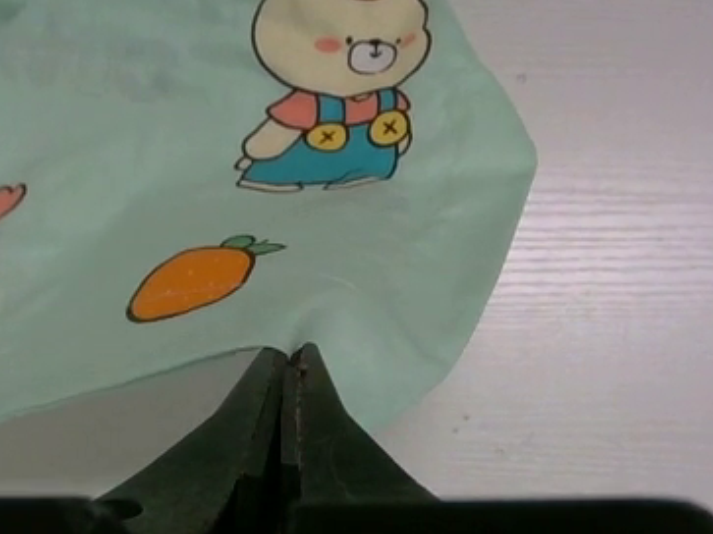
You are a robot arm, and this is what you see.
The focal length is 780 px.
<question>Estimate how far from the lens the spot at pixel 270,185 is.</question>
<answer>11.5 in</answer>
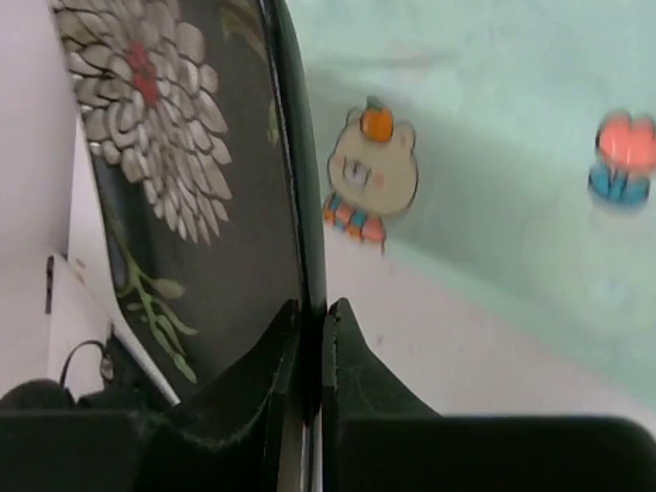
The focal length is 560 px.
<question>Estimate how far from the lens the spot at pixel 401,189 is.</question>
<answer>12.9 in</answer>
